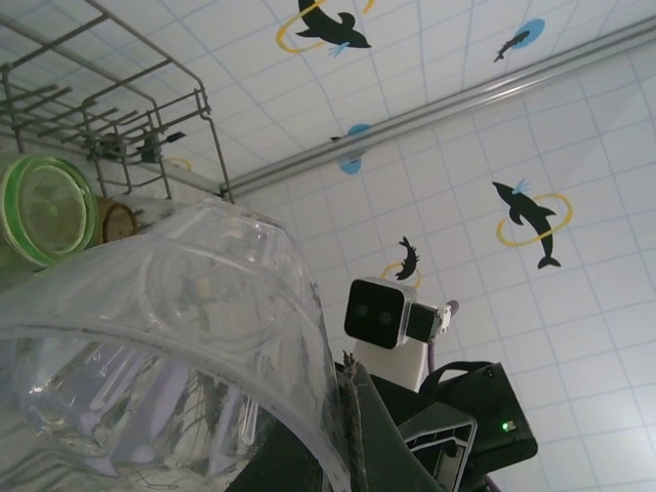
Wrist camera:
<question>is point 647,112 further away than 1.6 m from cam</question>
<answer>no</answer>
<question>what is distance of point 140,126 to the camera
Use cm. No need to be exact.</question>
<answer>It's 51 cm away.</answer>
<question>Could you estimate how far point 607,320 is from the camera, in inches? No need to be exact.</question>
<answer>27 in from the camera.</answer>
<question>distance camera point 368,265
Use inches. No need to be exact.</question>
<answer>Depth: 32 in.</answer>
